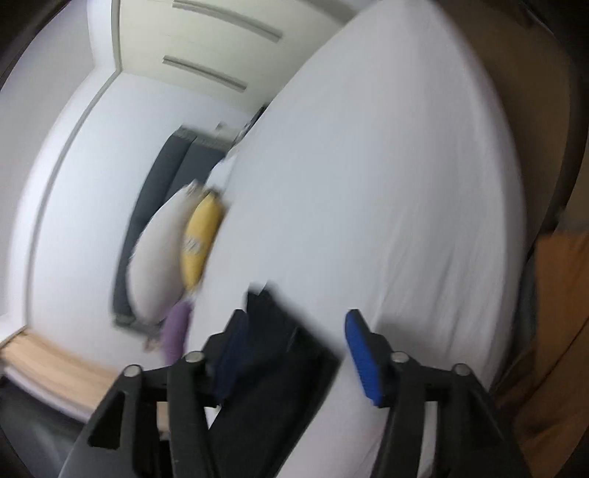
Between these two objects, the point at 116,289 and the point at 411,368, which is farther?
the point at 116,289

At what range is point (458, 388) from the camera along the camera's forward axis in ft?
0.195

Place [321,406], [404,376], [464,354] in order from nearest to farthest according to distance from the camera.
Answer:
[404,376] < [464,354] < [321,406]

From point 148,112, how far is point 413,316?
2.954 m

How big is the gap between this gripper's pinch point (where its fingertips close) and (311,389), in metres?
0.105

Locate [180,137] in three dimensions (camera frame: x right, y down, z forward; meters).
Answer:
(-1.220, -1.242, 1.969)

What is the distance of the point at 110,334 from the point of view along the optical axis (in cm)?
164.4

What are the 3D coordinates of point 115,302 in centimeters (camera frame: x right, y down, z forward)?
(-171.0, 46.0, 163.0)

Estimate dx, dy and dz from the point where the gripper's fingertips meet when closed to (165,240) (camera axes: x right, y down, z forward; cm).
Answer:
(-75.8, -11.7, 103.7)

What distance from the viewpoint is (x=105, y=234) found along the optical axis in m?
1.661

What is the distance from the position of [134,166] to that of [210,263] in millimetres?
1888

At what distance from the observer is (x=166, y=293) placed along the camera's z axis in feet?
4.197

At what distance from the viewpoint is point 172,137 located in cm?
192.6

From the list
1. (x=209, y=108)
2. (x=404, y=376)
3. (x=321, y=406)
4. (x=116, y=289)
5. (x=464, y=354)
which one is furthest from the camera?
(x=209, y=108)

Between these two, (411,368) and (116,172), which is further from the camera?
(116,172)

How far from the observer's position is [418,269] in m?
0.150

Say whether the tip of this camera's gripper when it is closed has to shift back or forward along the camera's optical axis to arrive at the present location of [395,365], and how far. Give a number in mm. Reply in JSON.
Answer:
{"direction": "back", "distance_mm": 51}

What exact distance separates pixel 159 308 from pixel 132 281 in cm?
26.1

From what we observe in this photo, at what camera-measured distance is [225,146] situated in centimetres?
220.1

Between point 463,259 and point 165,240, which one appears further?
point 165,240

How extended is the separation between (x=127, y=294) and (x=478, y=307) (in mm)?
2349

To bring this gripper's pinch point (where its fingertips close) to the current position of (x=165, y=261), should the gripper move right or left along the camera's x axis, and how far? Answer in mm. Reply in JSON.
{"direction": "left", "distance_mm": 773}

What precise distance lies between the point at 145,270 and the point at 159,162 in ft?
4.273

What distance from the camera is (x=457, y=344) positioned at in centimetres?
10.6

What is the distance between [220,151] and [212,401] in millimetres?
2501

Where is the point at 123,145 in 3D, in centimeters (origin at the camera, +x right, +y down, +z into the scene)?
(-184.9, -116.8, 170.3)

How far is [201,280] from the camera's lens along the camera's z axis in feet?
3.086
